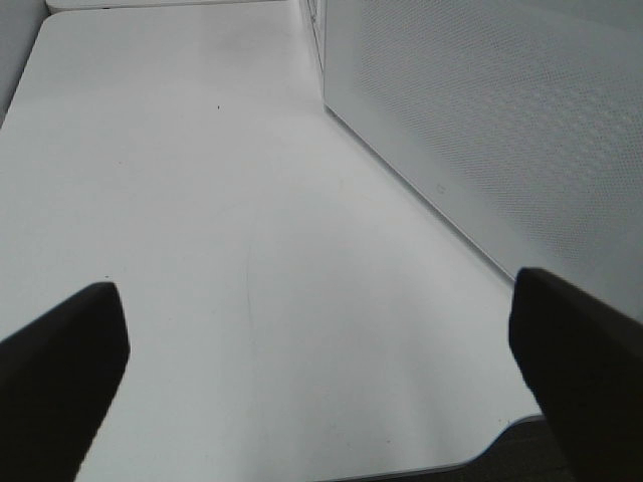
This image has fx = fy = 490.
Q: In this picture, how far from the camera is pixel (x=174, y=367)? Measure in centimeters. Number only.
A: 36.3
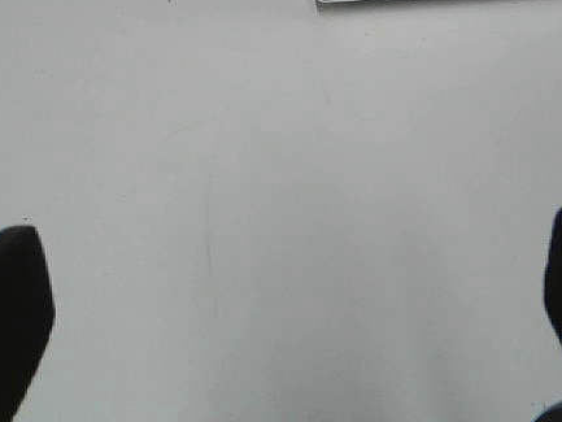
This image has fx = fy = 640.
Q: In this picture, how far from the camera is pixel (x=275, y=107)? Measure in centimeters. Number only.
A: 47.1
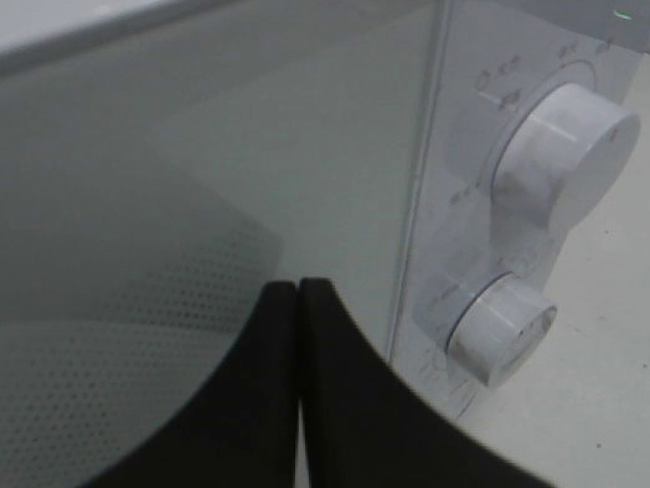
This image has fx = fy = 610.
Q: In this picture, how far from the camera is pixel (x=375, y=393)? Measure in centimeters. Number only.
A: 8.1
